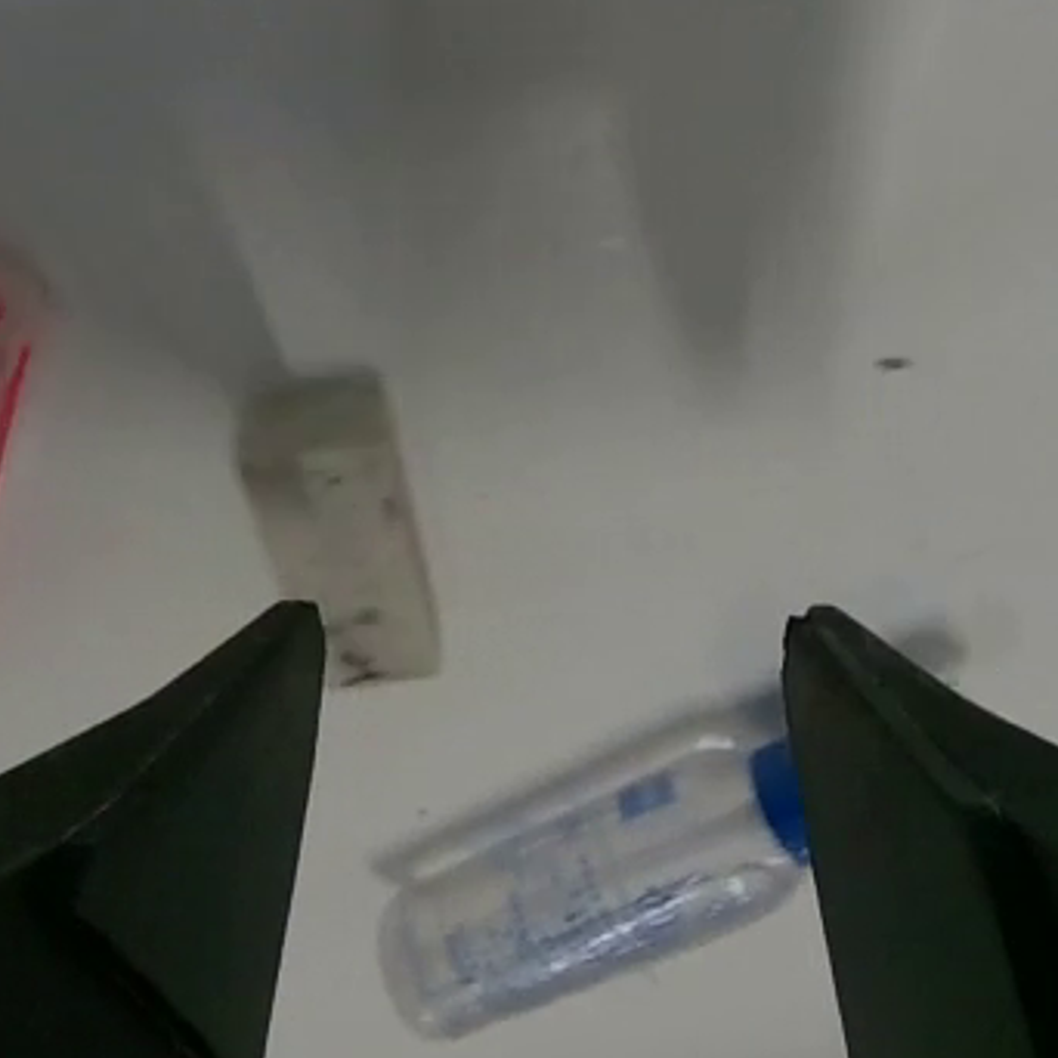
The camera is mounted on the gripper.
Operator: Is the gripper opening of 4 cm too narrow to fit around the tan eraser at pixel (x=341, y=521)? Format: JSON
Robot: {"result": false}
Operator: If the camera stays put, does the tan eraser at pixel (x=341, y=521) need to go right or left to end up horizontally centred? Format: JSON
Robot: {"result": "right"}
